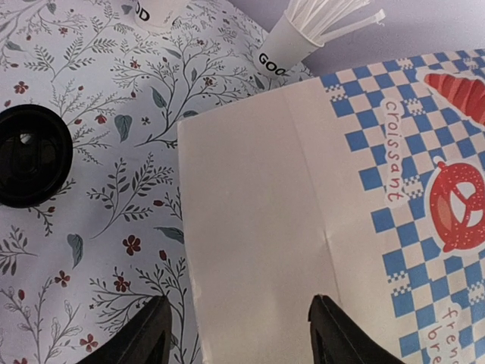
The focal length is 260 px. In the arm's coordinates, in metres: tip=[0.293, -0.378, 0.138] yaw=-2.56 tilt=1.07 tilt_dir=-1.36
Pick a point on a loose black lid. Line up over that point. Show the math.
Loose black lid: at (30, 155)
Going straight down, the gripper lands at: (152, 304)
Offset right in the picture ≈ -0.133 m
Offset up in the picture ≈ 0.100 m
Picture right, in the arm's axes = (cos(yaw), sin(yaw)) = (cos(-2.56), sin(-2.56)) = (-0.836, -0.549)
Picture up, in the arm's axes = (-sin(yaw), cos(yaw)) = (0.549, -0.836)
Move = offset right × picture right + offset up × picture up = -0.133 × (-0.836, -0.549) + 0.100 × (0.549, -0.836) = (0.166, -0.011) m
Goal = tip + move = (0.293, -0.378) + (0.166, -0.011) = (0.459, -0.389) m
Length of the move = √(0.166² + (-0.011)²) = 0.166 m
Lined up to begin with (within 0.02 m)? 0.166 ≥ 0.02, so no
